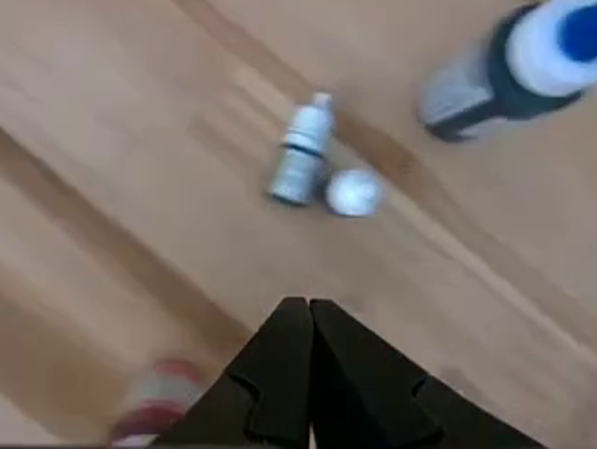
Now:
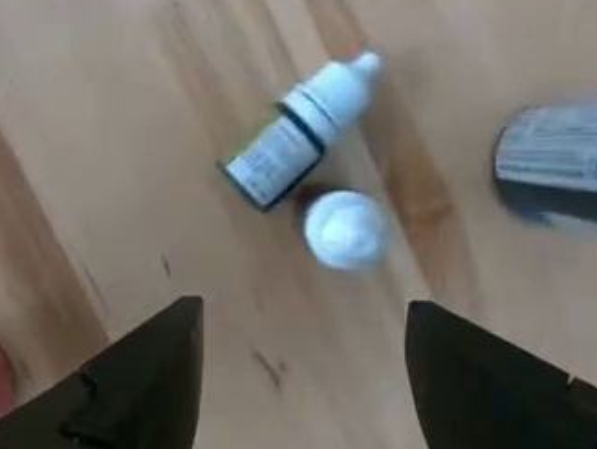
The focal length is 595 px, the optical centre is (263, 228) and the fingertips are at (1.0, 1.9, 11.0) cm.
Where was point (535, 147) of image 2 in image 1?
[436, 98]
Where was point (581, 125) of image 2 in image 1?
[450, 76]
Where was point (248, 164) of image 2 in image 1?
[283, 184]
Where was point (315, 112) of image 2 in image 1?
[306, 138]
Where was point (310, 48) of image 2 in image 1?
[282, 104]
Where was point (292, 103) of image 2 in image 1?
[290, 140]
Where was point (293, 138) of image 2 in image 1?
[301, 158]
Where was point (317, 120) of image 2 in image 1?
[309, 142]
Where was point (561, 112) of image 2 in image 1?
[440, 73]
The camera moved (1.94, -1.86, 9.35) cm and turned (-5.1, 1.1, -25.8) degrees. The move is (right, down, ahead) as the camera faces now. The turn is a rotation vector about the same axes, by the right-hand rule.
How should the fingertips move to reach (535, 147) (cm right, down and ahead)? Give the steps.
Match in image 1: (436, 98)
Lens distortion: small
Without the rotation = (436, 98) rotated by (5.1, -1.1, 25.8) degrees = (478, 132)
Parallax in x = 478 - 535 = -57 px
Pixels from centre = 478 - 263 = 215 px
Depth = (focal length × move right - pixels from centre × move ahead) / parallax = (595 × 1.94 - 215 × 9.35) / (-57) = (1154.3 - 2010.25) / (-57) = -855.95 / (-57) = 15.0 cm
Right of the camera = (x - centre x) × depth / focal length = (535 - 263) × 15.0 / 595 = 6.9 cm
Down from the camera = (y - centre y) × depth / focal length = (147 - 228) × 15.0 / 595 = -2.0 cm
Offset = (right, down, depth) - fingertips = (6.9, -2.0, 15.0) - (1.0, 1.9, 11.0) = (5.9, -3.9, 4.0) cm
Is that point where the fingertips would close? no
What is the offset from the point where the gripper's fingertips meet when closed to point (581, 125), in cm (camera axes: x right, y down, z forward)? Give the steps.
Match in image 1: (450, 76)
Lens distortion: small
Without the rotation = (450, 76) rotated by (5.1, -1.1, 25.8) degrees = (501, 118)
Parallax in x = 501 - 581 = -80 px
Pixels from centre = 501 - 263 = 238 px
Depth = (focal length × move right - pixels from centre × move ahead) / parallax = (595 × 1.94 - 238 × 9.35) / (-80) = (1154.3 - 2225.3) / (-80) = -1071 / (-80) = 13.4 cm
Right of the camera = (x - centre x) × depth / focal length = (581 - 263) × 13.4 / 595 = 7.2 cm
Down from the camera = (y - centre y) × depth / focal length = (125 - 228) × 13.4 / 595 = -2.3 cm
Offset = (right, down, depth) - fingertips = (7.2, -2.3, 13.4) - (1.0, 1.9, 11.0) = (6.2, -4.2, 2.4) cm
Is that point where the fingertips would close? no
